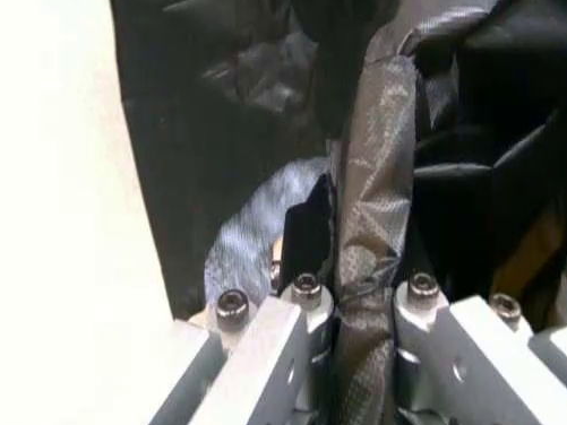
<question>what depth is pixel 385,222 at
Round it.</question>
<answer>Around 0.10 m.</answer>
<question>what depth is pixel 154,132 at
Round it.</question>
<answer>Around 0.21 m.</answer>
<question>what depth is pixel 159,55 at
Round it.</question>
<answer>Around 0.19 m.</answer>
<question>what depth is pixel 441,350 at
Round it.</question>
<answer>Around 0.08 m.</answer>
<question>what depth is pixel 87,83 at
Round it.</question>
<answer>Around 0.26 m.</answer>
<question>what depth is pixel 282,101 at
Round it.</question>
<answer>Around 0.29 m.</answer>
